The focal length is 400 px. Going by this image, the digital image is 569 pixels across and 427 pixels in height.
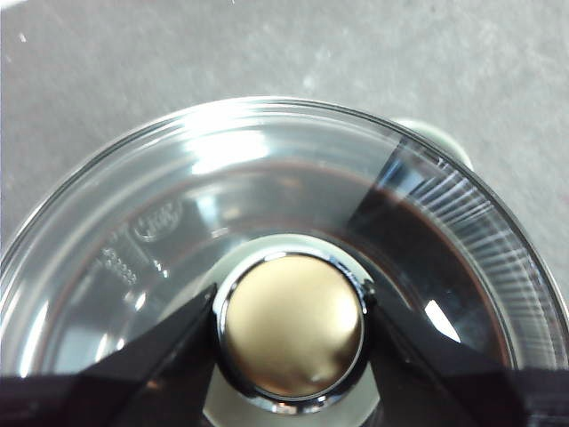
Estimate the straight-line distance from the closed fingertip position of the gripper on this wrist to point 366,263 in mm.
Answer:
71

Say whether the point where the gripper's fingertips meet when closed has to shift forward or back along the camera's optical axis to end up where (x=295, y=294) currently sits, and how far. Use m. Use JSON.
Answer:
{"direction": "back", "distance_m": 0.029}

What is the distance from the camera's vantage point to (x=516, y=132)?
391 millimetres

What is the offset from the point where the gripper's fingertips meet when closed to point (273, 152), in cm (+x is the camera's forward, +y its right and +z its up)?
(5.3, -0.8, 5.5)

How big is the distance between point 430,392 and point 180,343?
5.3 centimetres

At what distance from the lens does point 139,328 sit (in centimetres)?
19.0

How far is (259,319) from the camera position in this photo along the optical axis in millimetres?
102

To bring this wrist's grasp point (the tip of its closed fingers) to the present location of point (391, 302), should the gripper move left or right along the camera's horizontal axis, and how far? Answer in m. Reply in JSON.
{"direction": "right", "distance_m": 0.028}

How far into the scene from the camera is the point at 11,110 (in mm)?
372

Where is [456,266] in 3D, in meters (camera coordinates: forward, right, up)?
(0.179, 0.073, -0.023)

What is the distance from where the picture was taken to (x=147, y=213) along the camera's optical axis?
0.594 feet

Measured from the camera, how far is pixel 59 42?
40.9 centimetres

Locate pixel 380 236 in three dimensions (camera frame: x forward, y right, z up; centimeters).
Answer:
(19.0, 4.2, -1.0)

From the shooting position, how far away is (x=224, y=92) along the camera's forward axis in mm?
392

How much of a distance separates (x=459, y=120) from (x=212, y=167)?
29.8cm

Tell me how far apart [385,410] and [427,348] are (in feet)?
0.088

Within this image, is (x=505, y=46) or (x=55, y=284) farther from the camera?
(x=505, y=46)

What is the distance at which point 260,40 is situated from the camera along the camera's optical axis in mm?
425

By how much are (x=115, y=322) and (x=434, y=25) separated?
43.9cm

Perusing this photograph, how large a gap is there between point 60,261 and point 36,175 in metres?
0.224

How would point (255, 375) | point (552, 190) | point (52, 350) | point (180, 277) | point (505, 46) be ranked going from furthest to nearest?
point (505, 46), point (552, 190), point (180, 277), point (52, 350), point (255, 375)

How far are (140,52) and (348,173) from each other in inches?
12.51

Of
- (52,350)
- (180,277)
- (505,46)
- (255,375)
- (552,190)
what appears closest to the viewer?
(255,375)

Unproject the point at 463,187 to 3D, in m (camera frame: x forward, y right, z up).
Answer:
(0.176, 0.075, 0.012)

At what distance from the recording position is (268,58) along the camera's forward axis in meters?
0.415

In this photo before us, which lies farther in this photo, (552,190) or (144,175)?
(552,190)
